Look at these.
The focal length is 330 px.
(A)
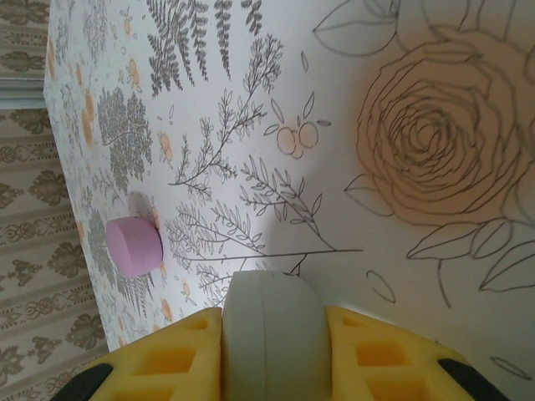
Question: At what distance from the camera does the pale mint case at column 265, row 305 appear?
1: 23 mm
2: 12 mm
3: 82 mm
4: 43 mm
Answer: 3

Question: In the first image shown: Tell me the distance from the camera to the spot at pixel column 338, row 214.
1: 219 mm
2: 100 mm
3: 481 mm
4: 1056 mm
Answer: 2

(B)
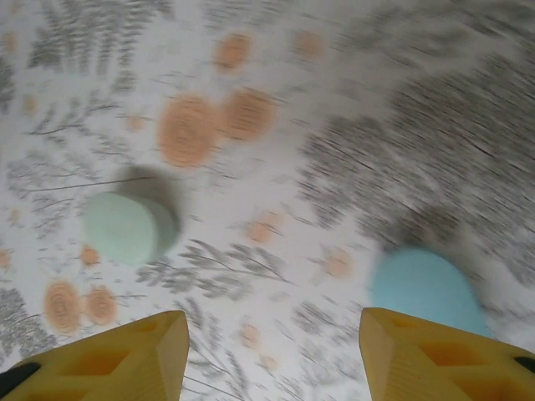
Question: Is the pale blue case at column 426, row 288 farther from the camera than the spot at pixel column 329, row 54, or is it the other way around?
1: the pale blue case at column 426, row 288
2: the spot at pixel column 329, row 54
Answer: 2

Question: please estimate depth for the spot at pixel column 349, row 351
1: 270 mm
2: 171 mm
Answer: 2

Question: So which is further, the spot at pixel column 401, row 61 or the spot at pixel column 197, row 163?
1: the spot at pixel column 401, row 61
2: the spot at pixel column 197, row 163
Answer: 2

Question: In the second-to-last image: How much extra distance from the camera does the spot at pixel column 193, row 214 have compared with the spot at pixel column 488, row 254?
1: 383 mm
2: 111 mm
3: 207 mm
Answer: 2

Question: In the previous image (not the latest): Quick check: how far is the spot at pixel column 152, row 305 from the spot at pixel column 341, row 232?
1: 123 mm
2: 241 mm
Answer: 2

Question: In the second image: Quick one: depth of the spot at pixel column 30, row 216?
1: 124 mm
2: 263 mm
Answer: 2

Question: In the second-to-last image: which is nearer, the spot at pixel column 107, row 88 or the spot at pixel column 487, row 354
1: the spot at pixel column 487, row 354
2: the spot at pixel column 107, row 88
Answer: 1

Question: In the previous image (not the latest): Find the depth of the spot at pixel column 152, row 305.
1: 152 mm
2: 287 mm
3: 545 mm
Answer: 2

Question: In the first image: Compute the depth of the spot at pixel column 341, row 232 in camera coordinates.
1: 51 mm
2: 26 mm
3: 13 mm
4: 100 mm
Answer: 4

